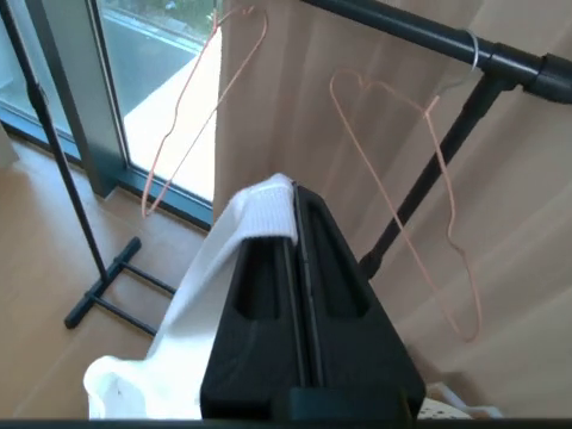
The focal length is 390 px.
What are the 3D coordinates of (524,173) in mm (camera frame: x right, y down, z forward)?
(386, -67, 646)

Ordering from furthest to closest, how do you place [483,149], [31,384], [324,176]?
[31,384] → [324,176] → [483,149]

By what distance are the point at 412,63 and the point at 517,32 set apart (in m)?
0.138

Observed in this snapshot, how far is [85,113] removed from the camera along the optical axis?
1.307 meters

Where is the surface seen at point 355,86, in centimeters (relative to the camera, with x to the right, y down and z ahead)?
(11.8, -21.8, 66.4)

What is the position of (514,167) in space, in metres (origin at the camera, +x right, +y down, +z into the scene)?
(0.368, -0.076, 0.644)

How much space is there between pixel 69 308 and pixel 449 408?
1279mm

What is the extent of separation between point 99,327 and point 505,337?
1249mm

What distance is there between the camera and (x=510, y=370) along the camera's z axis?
1074 millimetres

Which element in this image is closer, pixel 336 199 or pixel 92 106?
pixel 336 199

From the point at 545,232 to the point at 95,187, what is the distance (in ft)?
5.071

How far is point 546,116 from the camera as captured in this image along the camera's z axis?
0.562 m

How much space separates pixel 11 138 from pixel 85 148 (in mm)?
664

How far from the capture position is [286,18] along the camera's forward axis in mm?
625

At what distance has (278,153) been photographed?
0.865 meters

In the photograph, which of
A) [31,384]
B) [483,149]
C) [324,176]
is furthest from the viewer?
[31,384]

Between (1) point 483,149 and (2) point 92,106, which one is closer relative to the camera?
(1) point 483,149

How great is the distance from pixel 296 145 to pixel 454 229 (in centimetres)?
36.7

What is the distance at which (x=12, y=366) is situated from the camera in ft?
3.892

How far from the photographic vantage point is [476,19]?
498 millimetres

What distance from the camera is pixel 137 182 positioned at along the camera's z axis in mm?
1633

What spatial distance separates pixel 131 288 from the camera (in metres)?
1.409
